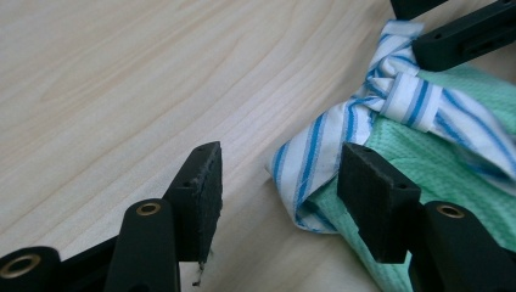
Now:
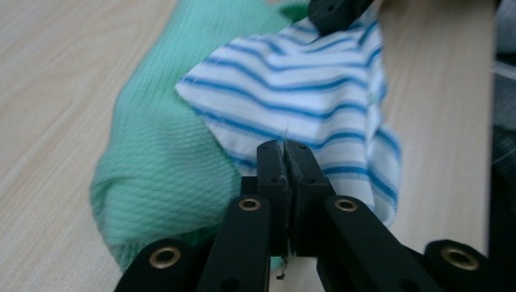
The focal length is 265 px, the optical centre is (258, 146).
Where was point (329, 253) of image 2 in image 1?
on the gripper
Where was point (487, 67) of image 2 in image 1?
out of view
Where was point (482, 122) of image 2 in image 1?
out of view
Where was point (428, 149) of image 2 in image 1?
out of view
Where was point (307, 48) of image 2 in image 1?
out of view
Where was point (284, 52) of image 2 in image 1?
out of view
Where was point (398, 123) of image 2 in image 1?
out of view
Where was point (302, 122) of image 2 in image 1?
out of view
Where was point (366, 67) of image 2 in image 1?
out of view
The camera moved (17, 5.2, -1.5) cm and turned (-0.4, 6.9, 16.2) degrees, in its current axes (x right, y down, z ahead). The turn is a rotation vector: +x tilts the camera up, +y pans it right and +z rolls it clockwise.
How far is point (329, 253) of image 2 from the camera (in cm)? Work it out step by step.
In image 1: it moves with the camera, so can't triangulate
Estimated depth ≈ 6.7 cm
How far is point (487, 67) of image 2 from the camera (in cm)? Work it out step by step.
In image 1: out of view, so can't triangulate
Estimated depth ≈ 17.9 cm
